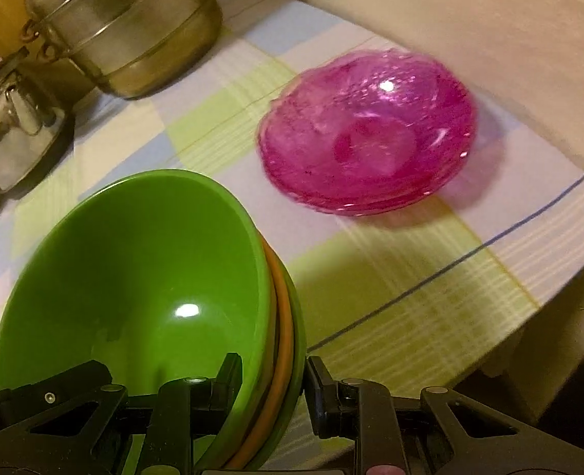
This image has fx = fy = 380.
Q: the depth at the pink dishes at pixel [369, 132]? Report lengths in centimetres.
A: 35.3
Q: Tell me the distance between the camera and the kettle at pixel [12, 143]. Report lengths in centimetres.
A: 54.5
Q: Report the depth value at point [201, 352]. Report lengths in centimetres.
A: 17.3
Q: I'd like the distance from the camera to point [275, 206]. Report lengths in centimetres.
A: 36.7
Q: For this image, determine the depth of point [56, 90]. Report lengths in centimetres.
A: 68.1
Q: quick check: point [540, 245] or point [115, 80] closer to cam?
A: point [540, 245]
